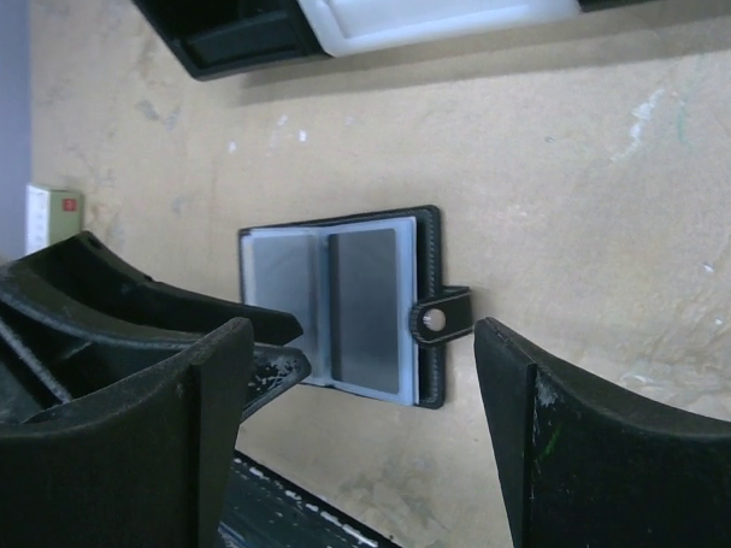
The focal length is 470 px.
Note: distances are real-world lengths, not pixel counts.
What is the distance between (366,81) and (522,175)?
0.350 ft

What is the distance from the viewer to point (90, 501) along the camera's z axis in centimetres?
6.3

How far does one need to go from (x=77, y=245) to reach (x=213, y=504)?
0.166 m

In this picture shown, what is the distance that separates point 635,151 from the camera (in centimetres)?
18.5

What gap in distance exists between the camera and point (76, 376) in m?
0.174

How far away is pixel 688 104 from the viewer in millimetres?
173

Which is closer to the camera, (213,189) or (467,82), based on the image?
(467,82)

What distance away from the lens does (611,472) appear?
0.067m

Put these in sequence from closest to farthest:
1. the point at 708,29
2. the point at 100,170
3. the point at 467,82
the point at 708,29 → the point at 467,82 → the point at 100,170

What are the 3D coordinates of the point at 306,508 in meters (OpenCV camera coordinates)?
(-0.039, 0.155, 0.309)

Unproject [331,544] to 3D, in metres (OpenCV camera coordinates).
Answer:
(-0.021, 0.172, 0.296)

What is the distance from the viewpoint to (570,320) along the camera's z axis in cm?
20.4

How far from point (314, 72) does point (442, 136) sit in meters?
0.101

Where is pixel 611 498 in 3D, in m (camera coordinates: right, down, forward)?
(0.036, 0.033, 0.068)

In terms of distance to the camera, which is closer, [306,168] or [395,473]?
[395,473]

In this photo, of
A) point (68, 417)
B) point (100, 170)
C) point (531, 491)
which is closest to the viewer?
point (68, 417)

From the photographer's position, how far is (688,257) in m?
0.176

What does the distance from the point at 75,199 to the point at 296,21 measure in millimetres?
379

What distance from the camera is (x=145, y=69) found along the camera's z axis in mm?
408

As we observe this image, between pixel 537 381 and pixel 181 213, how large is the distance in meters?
0.350

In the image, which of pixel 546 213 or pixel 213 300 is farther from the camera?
pixel 213 300

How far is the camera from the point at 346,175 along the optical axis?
0.276 meters

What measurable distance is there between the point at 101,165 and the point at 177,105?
14.6 centimetres
